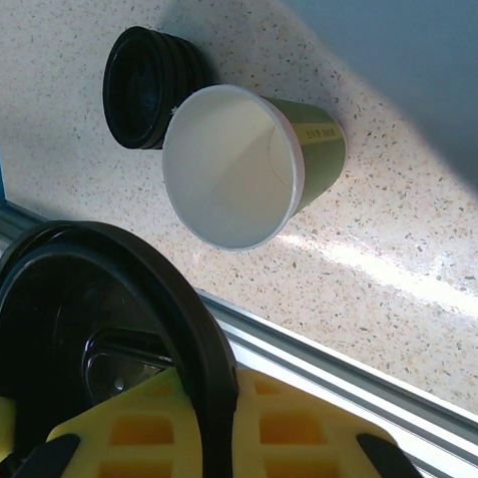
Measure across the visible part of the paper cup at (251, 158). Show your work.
True size ≈ 8.2 cm
Edges: (229, 249), (267, 99)
Size in the image = √((267 - 229)² + (249 - 99)²) = 155 px
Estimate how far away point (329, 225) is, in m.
0.299
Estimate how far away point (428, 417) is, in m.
0.294
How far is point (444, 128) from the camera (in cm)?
23.5
